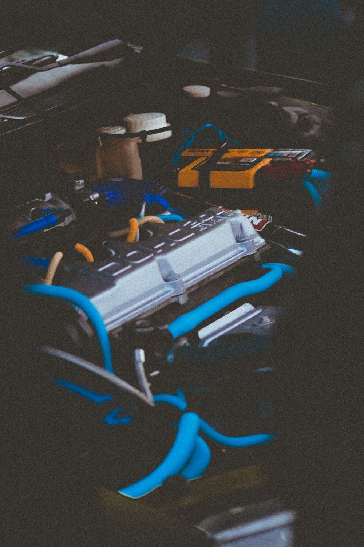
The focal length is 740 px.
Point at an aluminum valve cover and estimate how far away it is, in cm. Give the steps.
Location: (164, 264)
Edge pixels: (87, 296), (252, 227)
Span in the image = √((252 - 87)² + (296 - 227)²) = 179 px
Actual span ≈ 35.3 cm
Depth = focal length × actual span / span in the image = 740 × 35.3 / 179 = 145.9 cm
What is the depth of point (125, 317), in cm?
138.5
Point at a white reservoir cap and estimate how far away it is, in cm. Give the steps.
Location: (148, 125)
Edge pixels: (123, 119), (171, 131)
Span in the image = √((171 - 123)² + (131 - 119)²) = 49 px
Actual span ≈ 12.2 cm
Depth = focal length × actual span / span in the image = 740 × 12.2 / 49 = 184.2 cm
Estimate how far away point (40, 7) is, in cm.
152.7
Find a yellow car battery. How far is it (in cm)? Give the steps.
Location: (240, 166)
Edge pixels: (178, 170), (315, 161)
Span in the image = √((315 - 178)² + (170 - 161)²) = 137 px
Actual span ≈ 33.5 cm
Depth = focal length × actual span / span in the image = 740 × 33.5 / 137 = 180.9 cm
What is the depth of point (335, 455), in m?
1.224
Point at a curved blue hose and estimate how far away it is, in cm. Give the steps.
Location: (226, 299)
Edge pixels: (169, 331), (288, 266)
Span in the image = √((288 - 169)² + (331 - 266)²) = 136 px
Actual span ≈ 26.6 cm
Depth = focal length × actual span / span in the image = 740 × 26.6 / 136 = 144.7 cm
